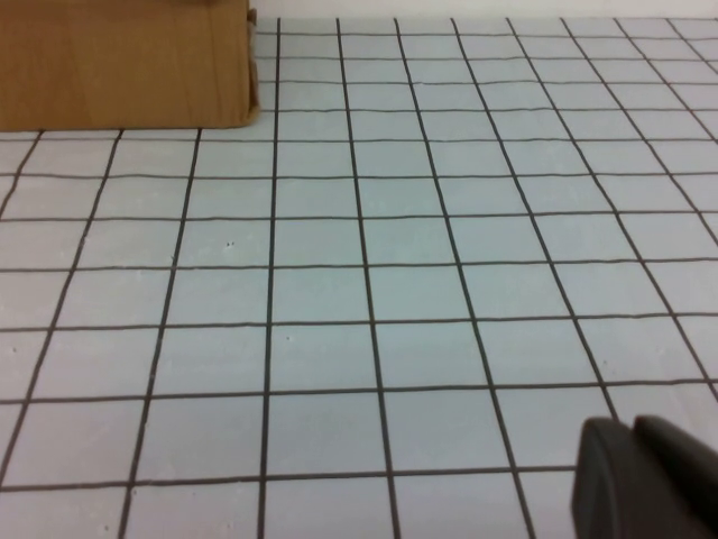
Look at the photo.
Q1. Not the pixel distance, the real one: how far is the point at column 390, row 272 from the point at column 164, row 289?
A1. Around 11.2cm, point to point.

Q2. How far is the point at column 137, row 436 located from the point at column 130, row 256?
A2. Just about 10.9cm.

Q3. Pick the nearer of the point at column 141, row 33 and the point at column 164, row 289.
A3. Should be the point at column 164, row 289.

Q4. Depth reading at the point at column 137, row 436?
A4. It's about 27.0cm away.

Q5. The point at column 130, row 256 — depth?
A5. 34.6cm or so.

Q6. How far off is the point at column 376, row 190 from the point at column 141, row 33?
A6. Roughly 15.7cm.

